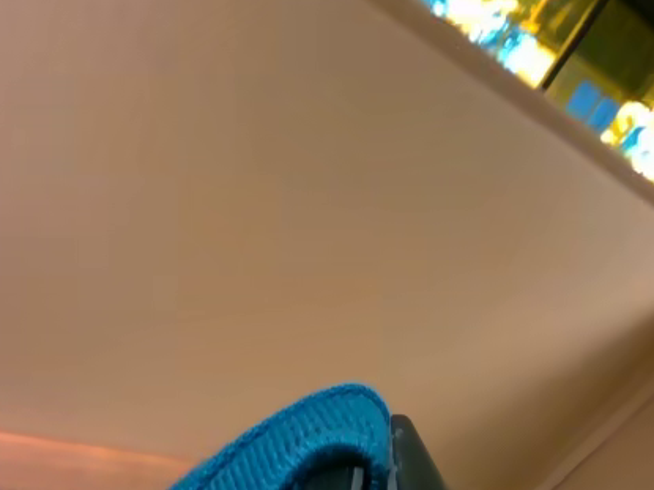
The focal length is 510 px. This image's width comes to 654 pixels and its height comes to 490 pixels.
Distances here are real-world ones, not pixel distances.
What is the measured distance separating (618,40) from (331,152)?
7.713 ft

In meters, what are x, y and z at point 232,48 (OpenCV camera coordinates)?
(-0.093, -0.198, 0.532)

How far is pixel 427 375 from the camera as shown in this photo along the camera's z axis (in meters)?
0.859

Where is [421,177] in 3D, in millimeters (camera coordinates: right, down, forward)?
(121, -86, 646)

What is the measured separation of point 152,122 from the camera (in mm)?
562

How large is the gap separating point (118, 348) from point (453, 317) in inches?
19.14

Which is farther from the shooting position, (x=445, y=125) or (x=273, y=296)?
(x=273, y=296)

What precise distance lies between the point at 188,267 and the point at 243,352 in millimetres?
167

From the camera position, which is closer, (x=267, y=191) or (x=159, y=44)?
(x=159, y=44)

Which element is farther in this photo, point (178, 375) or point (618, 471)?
point (618, 471)

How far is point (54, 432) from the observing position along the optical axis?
2.570ft

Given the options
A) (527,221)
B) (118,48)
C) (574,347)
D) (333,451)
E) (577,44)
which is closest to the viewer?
(333,451)

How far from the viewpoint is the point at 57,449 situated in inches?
31.35

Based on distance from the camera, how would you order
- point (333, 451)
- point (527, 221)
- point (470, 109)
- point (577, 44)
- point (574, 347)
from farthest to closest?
point (577, 44)
point (574, 347)
point (527, 221)
point (470, 109)
point (333, 451)

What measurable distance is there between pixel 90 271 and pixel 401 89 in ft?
1.410

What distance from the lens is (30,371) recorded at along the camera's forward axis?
0.717m

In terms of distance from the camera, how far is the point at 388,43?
0.550 m

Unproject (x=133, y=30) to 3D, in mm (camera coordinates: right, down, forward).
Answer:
(-183, -204, 512)

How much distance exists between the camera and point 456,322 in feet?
2.628

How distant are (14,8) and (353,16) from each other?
0.309m

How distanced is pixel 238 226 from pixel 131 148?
0.481 ft

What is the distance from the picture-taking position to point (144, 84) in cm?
54.0

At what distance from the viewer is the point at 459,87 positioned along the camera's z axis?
586 mm
